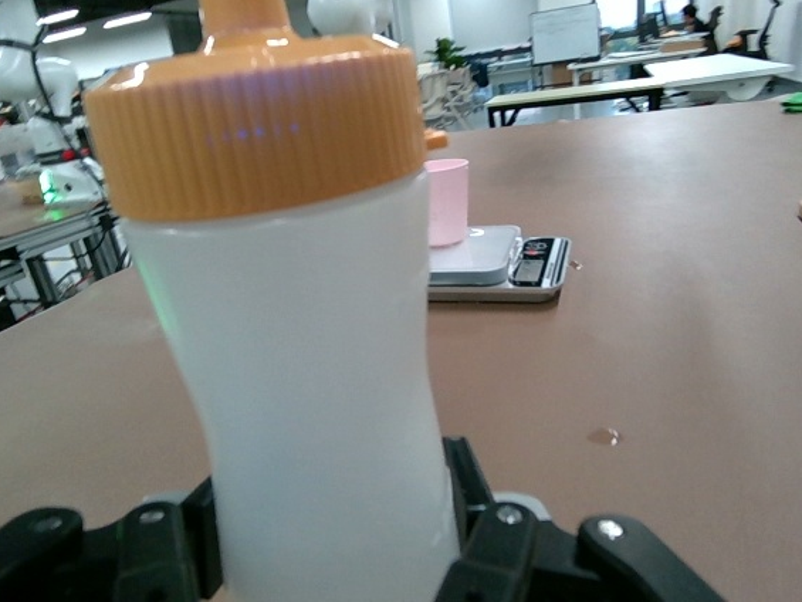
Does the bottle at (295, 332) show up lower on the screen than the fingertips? no
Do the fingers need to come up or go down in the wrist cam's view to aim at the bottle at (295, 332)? up
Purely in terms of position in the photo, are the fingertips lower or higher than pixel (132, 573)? higher
